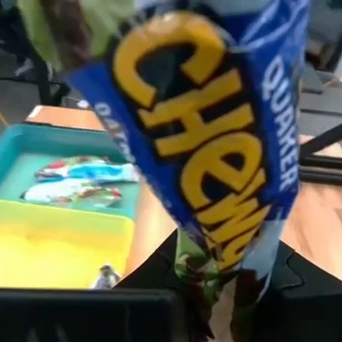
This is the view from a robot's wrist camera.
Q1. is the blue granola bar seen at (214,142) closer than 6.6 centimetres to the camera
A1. yes

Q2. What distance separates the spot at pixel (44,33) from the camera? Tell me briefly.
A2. About 4 centimetres.

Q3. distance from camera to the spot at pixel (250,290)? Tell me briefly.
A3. Depth: 6 centimetres.

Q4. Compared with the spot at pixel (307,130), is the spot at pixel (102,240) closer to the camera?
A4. yes

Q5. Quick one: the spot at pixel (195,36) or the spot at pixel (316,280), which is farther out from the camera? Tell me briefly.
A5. The spot at pixel (316,280), by depth.

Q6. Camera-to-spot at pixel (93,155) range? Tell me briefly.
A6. Close to 60 centimetres.

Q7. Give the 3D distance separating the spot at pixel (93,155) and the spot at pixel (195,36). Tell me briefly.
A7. Around 58 centimetres, point to point.

